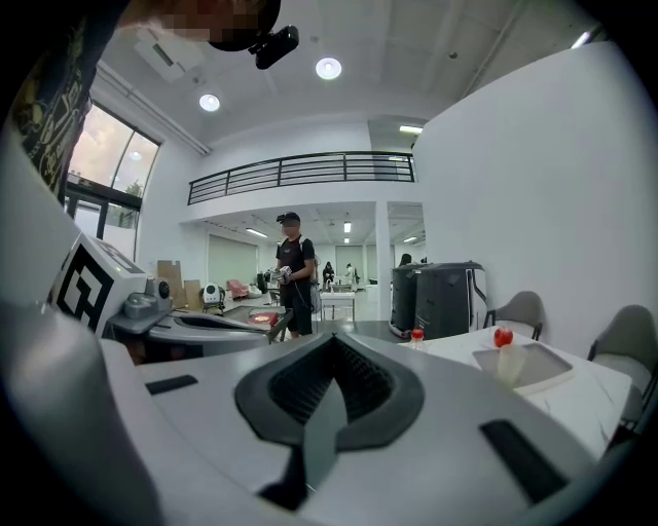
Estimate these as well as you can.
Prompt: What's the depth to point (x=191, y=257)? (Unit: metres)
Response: ~3.763 metres.

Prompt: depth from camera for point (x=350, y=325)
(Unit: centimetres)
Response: ~275.5 centimetres.

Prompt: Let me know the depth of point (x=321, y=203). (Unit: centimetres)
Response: ~302.4 centimetres.

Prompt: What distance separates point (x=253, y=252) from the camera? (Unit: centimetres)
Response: ~716.0 centimetres.

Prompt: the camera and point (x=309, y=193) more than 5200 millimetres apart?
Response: No.

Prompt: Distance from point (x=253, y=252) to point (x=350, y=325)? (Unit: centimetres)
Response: ~632.6 centimetres.

